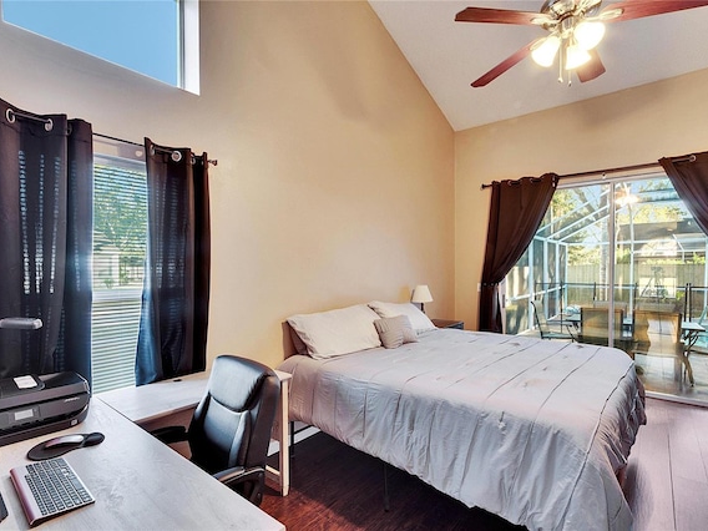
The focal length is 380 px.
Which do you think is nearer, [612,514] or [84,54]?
[612,514]

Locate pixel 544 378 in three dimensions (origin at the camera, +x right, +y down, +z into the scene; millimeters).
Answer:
(1063, 630, 2095)

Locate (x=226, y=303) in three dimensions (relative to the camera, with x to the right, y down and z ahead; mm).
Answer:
(-863, 256, 2554)

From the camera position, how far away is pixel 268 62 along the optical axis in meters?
2.84

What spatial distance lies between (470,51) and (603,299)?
3020mm

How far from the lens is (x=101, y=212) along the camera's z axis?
206cm

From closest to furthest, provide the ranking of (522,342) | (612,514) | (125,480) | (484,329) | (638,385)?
1. (125,480)
2. (612,514)
3. (638,385)
4. (522,342)
5. (484,329)

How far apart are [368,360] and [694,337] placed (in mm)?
3438

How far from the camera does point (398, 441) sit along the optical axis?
2016mm

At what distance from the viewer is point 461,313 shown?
5.00m

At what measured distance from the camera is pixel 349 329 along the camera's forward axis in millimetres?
2942

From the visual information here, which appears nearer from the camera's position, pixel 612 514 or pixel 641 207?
pixel 612 514

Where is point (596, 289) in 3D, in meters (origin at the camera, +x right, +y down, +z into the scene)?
(2.69, 0.27, 4.15)

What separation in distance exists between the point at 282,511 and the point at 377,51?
4001 mm

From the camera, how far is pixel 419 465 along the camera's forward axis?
1.93m

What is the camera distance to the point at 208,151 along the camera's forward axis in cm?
247

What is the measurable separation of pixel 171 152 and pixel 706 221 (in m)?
4.44

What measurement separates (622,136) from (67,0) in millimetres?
4646

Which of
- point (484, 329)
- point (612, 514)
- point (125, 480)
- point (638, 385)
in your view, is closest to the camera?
point (125, 480)

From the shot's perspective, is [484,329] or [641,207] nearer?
[641,207]

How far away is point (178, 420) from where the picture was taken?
215 cm

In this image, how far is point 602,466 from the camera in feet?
4.79

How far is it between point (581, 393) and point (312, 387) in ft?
5.10
